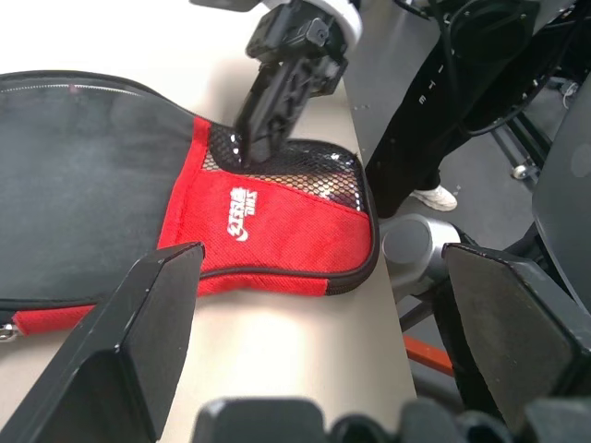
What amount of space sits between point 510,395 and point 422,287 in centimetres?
29.9

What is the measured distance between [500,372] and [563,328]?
21 millimetres

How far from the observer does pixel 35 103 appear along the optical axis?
0.711ft

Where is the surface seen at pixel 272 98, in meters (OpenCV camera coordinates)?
(-0.013, -0.076, 0.218)

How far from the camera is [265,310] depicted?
0.665ft

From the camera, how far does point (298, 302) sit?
0.211m

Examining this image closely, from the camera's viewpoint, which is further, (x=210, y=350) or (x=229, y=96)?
(x=229, y=96)

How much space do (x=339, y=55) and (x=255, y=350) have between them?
0.182m

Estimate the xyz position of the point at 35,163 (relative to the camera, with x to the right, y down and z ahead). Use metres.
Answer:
(-0.144, -0.034, 0.200)

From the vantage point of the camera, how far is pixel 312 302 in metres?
0.213

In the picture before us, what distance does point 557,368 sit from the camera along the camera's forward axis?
0.062m

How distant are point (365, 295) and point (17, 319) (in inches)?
6.87

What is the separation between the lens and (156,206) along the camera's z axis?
0.204m

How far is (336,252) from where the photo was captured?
0.698 ft

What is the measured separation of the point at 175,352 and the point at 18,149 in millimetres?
190

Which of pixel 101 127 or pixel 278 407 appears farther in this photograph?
pixel 101 127

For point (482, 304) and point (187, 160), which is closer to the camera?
point (482, 304)

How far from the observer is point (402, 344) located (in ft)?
0.683

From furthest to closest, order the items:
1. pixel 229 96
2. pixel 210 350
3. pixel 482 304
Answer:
pixel 229 96
pixel 210 350
pixel 482 304

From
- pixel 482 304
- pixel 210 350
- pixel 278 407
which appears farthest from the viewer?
pixel 210 350

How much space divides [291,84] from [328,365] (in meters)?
0.163

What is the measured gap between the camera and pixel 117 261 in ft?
0.589

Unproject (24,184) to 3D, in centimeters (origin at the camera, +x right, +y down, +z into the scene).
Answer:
(-14.4, -2.2, 19.2)
